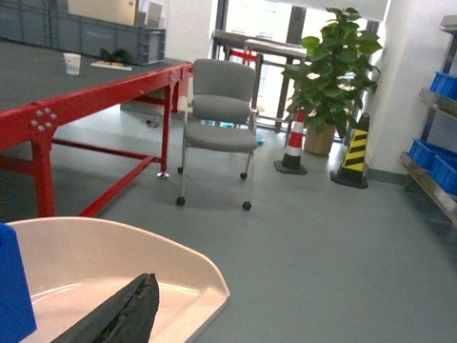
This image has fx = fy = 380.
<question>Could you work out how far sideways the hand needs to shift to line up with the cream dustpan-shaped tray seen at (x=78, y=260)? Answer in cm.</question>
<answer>In the left-right direction, the cream dustpan-shaped tray seen at (x=78, y=260) is displaced from the claw by 18.2 centimeters left.</answer>
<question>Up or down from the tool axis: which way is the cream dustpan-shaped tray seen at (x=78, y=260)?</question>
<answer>For pointing at the cream dustpan-shaped tray seen at (x=78, y=260), the required vertical shift in the gripper frame is down.</answer>
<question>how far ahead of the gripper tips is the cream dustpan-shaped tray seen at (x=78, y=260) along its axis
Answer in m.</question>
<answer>The remaining forward travel before the fingers are even with the cream dustpan-shaped tray seen at (x=78, y=260) is 0.172 meters.</answer>
